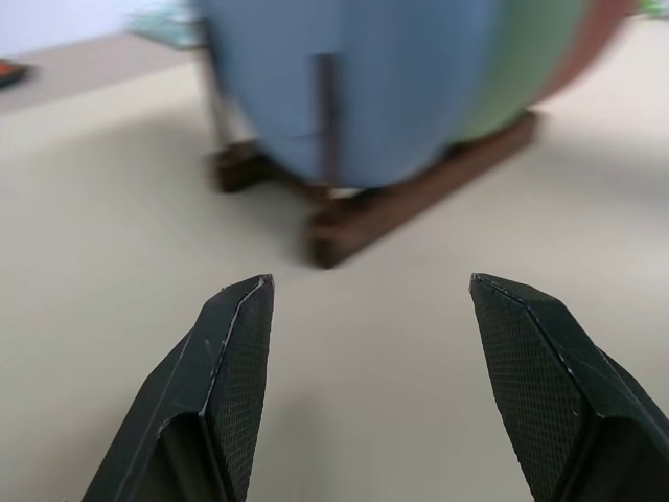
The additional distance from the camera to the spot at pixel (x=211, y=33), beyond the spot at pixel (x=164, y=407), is 15 centimetres.
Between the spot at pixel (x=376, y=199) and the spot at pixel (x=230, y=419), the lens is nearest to the spot at pixel (x=230, y=419).
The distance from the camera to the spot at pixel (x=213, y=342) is 7 centimetres.
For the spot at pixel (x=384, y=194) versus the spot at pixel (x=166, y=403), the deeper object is the spot at pixel (x=384, y=194).
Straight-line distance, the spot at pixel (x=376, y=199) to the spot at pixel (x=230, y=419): 17 centimetres.
